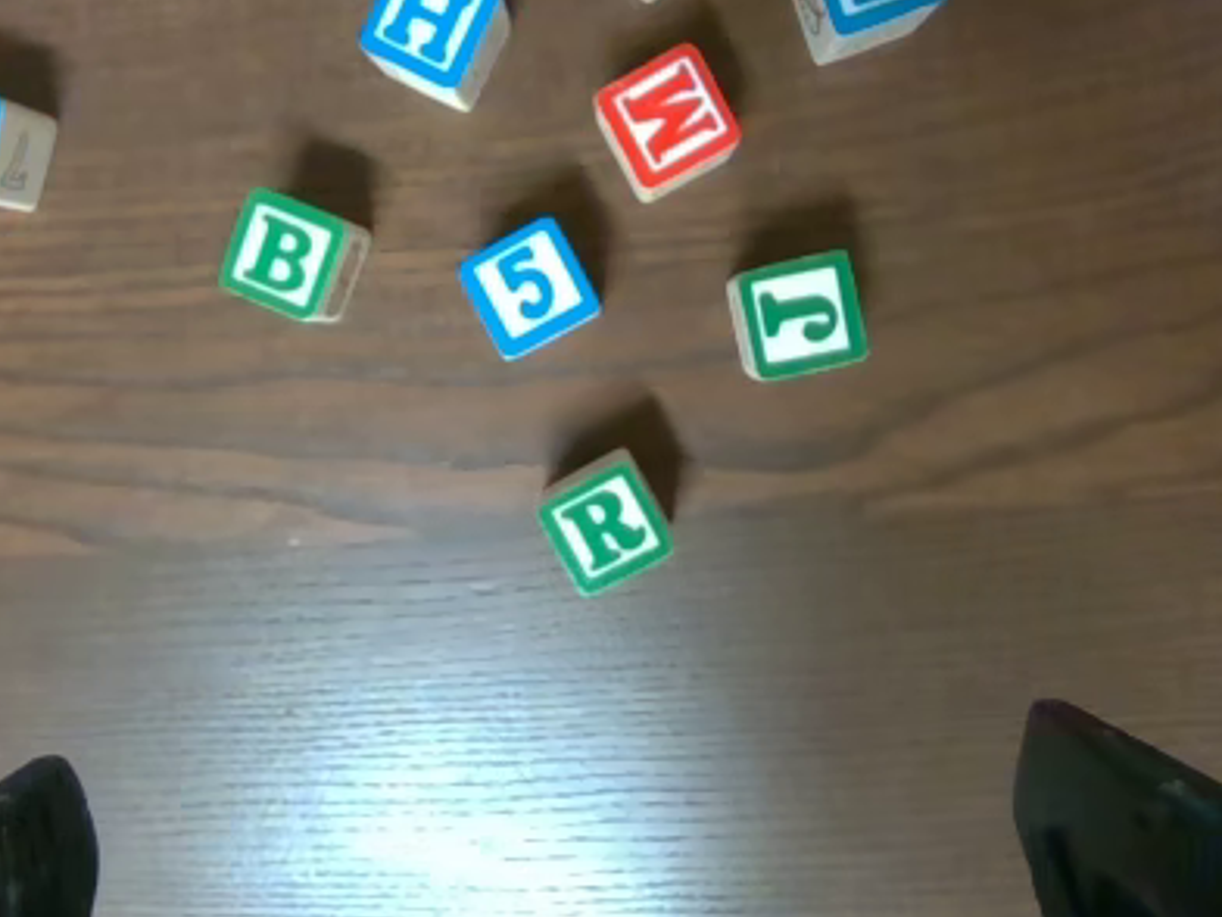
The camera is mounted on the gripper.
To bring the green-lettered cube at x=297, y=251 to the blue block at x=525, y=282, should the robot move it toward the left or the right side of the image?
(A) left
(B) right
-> B
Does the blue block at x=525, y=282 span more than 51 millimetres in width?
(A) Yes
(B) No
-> B
